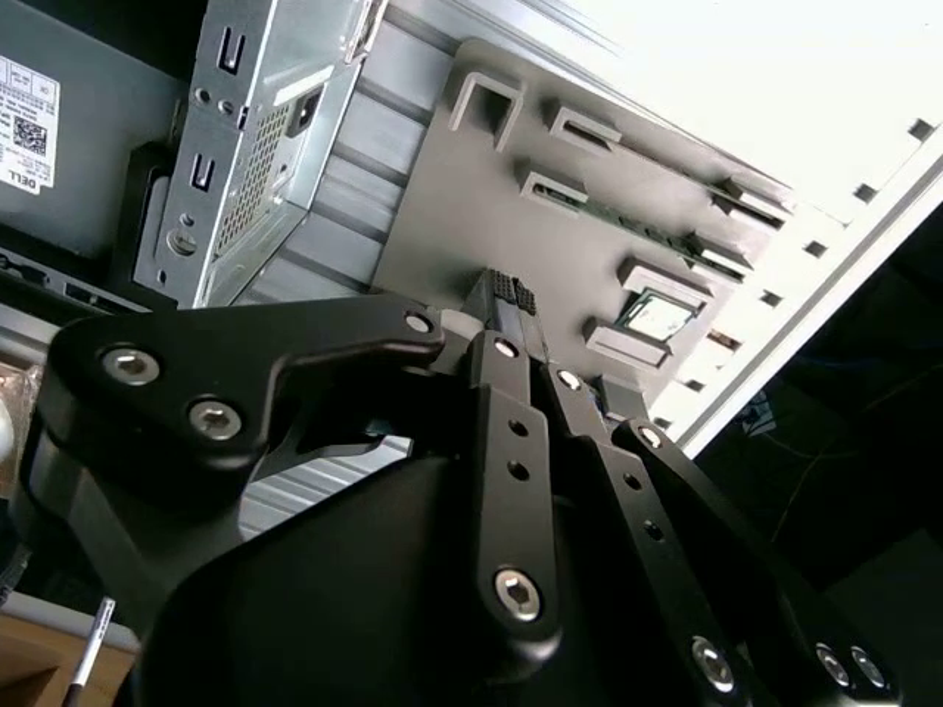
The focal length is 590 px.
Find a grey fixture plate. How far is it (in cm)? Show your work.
Location: (466, 221)
Endpoints: (418, 159), (730, 294)
Apparent size = sqrt((730 - 418)**2 + (294 - 159)**2) = 340 px
Actual size ~ 21.4 cm
Depth = focal length * actual size / apparent size = 590 * 21.4 / 340 = 37.1 cm
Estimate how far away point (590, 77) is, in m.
0.32
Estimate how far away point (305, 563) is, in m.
0.07
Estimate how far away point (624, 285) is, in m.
0.36
